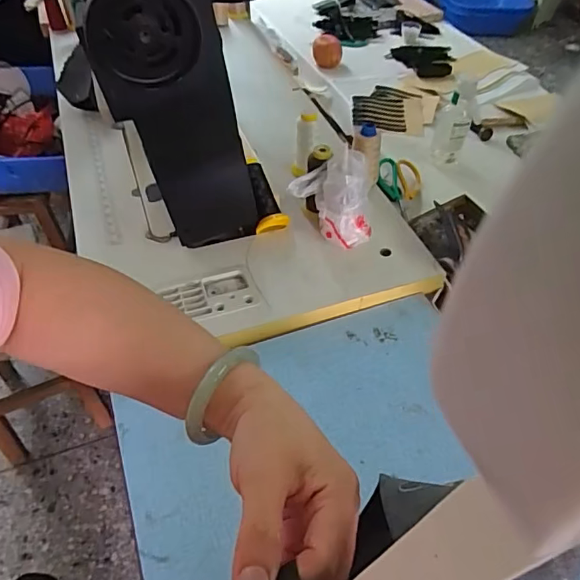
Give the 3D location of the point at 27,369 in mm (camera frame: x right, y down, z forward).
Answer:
(-822, 251, 1643)

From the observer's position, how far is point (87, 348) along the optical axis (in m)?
0.330

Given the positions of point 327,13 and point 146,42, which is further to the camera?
point 327,13

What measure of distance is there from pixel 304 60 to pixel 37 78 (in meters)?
0.862

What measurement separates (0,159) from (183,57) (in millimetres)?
989

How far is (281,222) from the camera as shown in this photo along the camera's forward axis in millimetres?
863

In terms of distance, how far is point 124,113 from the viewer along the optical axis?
63.4 centimetres

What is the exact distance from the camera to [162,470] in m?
0.624

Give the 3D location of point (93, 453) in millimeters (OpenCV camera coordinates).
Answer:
(-539, 452, 1432)

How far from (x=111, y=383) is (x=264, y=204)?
1.806 feet

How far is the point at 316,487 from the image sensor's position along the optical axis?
26.0 centimetres

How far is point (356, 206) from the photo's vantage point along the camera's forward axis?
2.656ft

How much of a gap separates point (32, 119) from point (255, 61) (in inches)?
27.57

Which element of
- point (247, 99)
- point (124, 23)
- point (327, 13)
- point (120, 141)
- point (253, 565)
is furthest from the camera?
point (327, 13)

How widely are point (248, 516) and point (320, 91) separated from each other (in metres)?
1.438

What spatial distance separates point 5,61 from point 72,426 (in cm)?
129.3

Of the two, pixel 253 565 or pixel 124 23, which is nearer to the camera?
pixel 253 565

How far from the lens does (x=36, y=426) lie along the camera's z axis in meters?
1.493

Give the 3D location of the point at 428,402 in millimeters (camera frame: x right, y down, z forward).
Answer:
(191, 156, 692)

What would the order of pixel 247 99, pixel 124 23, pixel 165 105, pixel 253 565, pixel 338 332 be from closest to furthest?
pixel 253 565 < pixel 124 23 < pixel 165 105 < pixel 338 332 < pixel 247 99

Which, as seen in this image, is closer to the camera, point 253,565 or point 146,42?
point 253,565

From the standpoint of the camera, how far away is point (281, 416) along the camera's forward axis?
29.3 cm

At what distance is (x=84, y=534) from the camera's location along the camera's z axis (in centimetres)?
130.7
